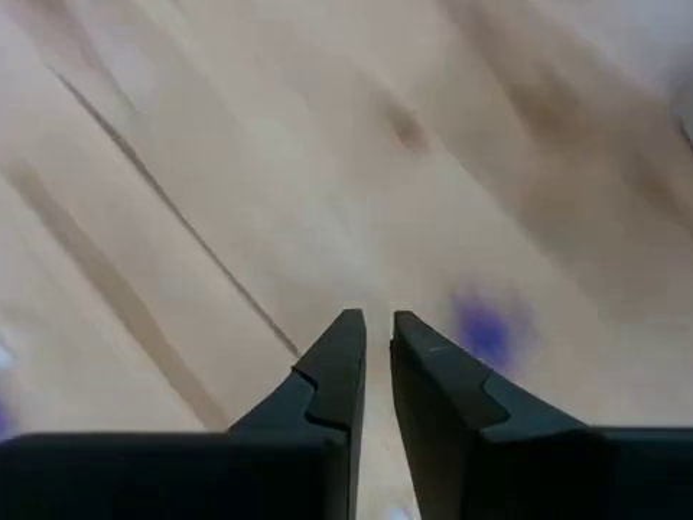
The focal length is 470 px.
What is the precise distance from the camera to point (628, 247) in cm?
15.2

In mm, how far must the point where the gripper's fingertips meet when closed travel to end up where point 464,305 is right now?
59

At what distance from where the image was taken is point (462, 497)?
64 millimetres

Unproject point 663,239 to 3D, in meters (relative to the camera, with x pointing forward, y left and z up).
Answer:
(0.150, -0.102, 0.007)

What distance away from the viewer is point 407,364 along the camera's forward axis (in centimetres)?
8.8

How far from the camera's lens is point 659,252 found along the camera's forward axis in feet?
0.49

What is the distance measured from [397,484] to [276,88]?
0.15 meters

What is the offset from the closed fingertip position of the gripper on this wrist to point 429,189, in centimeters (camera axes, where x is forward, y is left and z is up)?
(5.2, -2.0, 4.2)

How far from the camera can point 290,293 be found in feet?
0.55

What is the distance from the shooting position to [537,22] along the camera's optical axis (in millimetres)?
157

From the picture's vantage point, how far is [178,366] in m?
0.17

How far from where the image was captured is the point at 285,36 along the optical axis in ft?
0.56

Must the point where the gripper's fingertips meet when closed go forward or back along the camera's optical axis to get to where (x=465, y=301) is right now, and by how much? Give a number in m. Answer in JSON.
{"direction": "forward", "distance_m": 0.050}

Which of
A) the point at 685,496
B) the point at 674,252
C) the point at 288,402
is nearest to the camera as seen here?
the point at 685,496

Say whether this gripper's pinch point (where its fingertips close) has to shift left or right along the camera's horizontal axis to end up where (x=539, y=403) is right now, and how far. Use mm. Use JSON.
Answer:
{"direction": "right", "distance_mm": 18}

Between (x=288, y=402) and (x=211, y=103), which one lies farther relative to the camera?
(x=211, y=103)

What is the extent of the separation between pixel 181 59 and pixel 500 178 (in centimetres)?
12.5

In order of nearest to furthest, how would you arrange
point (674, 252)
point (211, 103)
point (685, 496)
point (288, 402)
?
point (685, 496) < point (288, 402) < point (674, 252) < point (211, 103)

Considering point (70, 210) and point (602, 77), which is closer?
point (602, 77)

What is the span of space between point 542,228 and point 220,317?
0.12 metres

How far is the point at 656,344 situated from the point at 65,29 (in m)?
0.24

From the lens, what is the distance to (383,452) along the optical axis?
0.16 meters

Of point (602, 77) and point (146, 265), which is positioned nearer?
point (602, 77)

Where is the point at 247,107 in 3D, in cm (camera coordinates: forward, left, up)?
(17.1, 3.6, 5.6)

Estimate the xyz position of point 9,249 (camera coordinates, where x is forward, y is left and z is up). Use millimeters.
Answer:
(185, 136, 4)

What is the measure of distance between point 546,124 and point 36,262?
197mm

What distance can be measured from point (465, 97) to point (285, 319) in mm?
100
